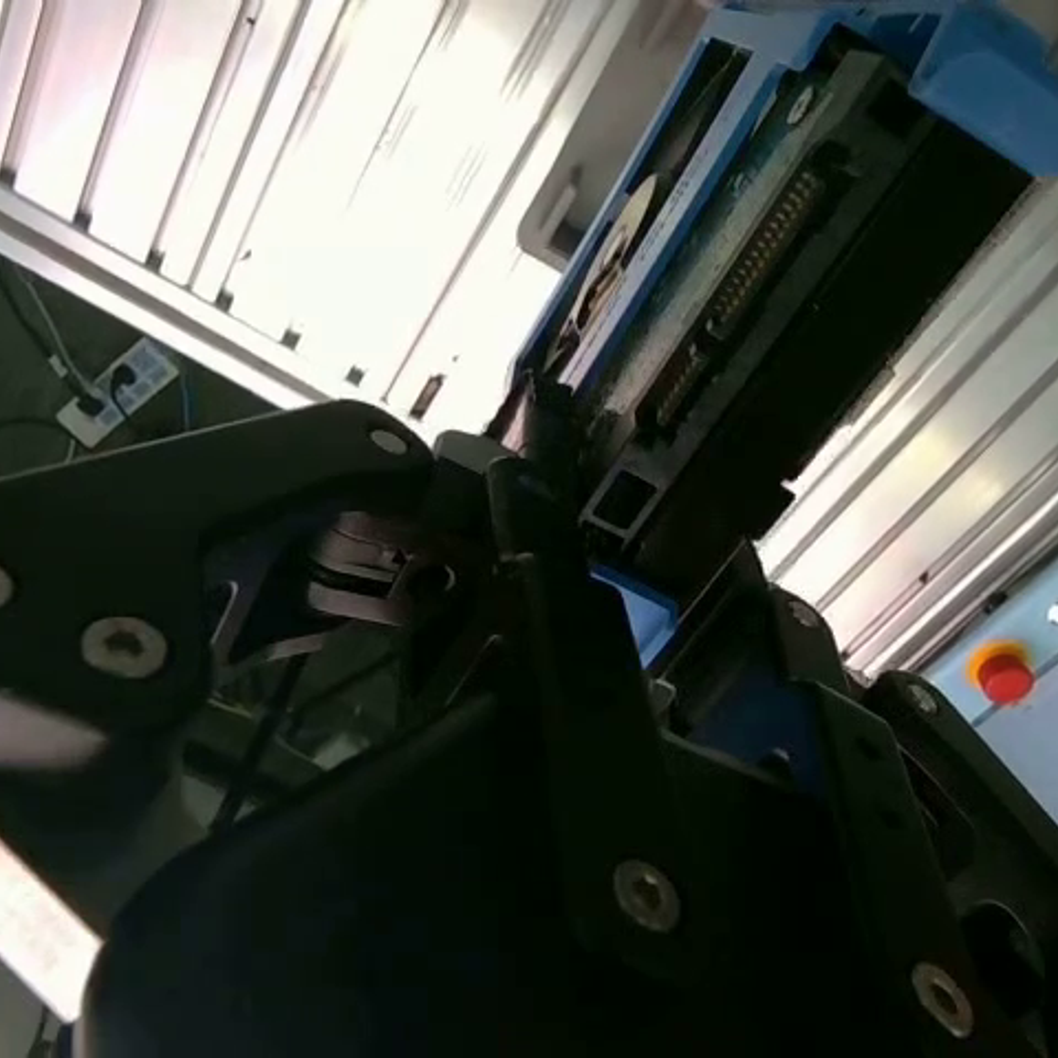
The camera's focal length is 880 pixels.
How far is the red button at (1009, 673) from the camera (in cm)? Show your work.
Physical span: about 3.1 cm
Edge pixels: (987, 696), (1024, 659)
Span in the image = sqrt((1024 - 987)^2 + (696 - 659)^2) = 52 px
Depth = focal length * physical span / span in the image = 880 * 3.1 / 52 = 52.5 cm
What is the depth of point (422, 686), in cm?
10.5
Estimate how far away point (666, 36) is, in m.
0.39
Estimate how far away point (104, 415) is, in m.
1.42
